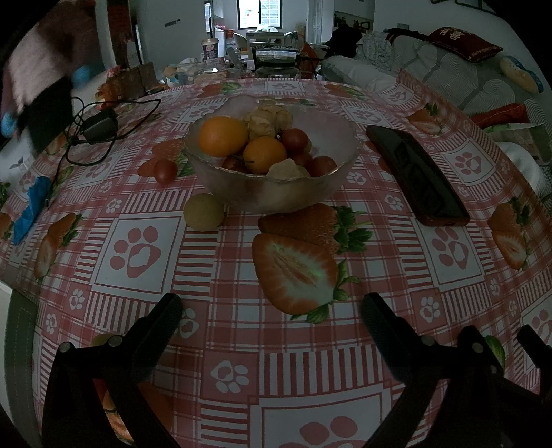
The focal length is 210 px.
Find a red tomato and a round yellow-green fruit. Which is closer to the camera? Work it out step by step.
Red tomato: pixel (166, 171), depth ≈ 15.8 cm
Round yellow-green fruit: pixel (204, 211), depth ≈ 12.4 cm
Compare the depths: 12.4 < 15.8
Closer: round yellow-green fruit
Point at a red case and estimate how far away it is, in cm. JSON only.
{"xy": [417, 174], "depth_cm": 16.8}
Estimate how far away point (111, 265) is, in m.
0.122
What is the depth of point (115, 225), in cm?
14.3
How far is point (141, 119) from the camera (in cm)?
28.1
